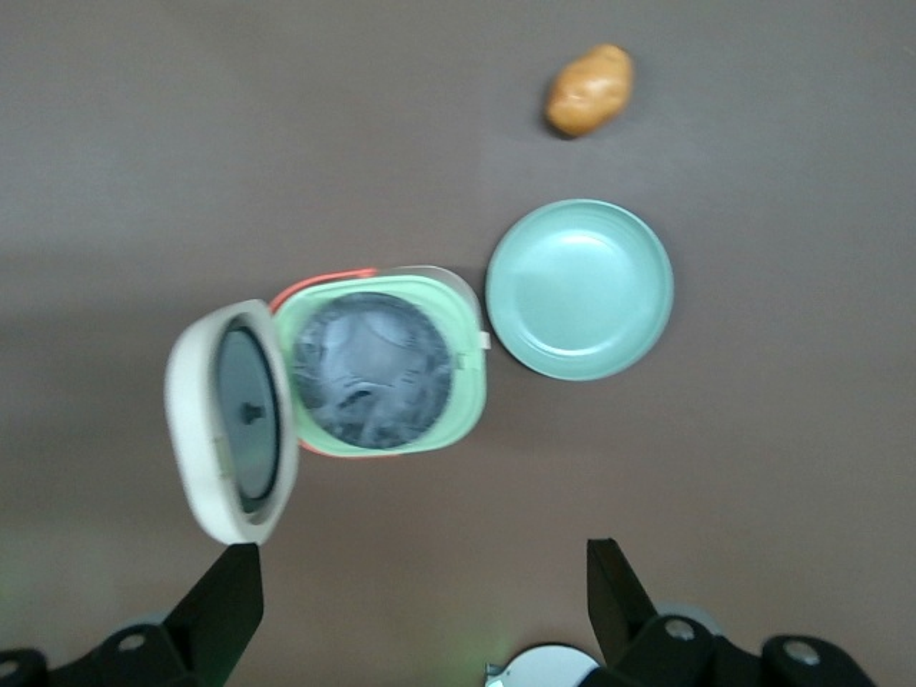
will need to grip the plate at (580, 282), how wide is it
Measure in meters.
0.203 meters or so.
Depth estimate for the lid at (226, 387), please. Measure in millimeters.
The lid at (226, 387) sits about 392 millimeters away.
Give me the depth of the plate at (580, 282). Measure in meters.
Estimated at 0.620 meters.
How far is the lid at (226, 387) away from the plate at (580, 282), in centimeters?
Close to 39.0 centimeters.
